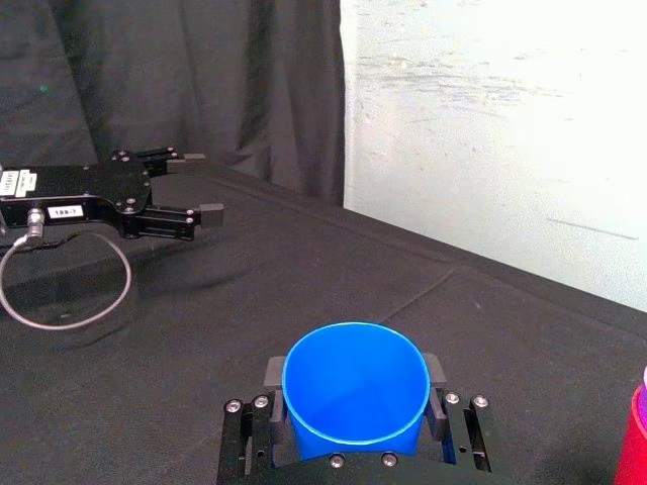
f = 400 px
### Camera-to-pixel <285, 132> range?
Pixel <285, 132> is at a depth of 0.850 metres.

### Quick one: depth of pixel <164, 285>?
From the viewpoint of this photo, pixel <164, 285> is 0.380 metres away.

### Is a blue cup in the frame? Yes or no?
yes

